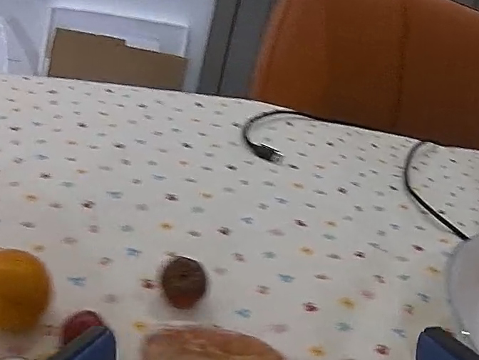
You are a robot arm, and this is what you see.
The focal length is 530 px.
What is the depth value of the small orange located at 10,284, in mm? 210mm
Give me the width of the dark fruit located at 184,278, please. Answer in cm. 2.4cm
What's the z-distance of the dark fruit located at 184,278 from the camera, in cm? 26.1cm
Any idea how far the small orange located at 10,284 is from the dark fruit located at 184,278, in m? 0.087m
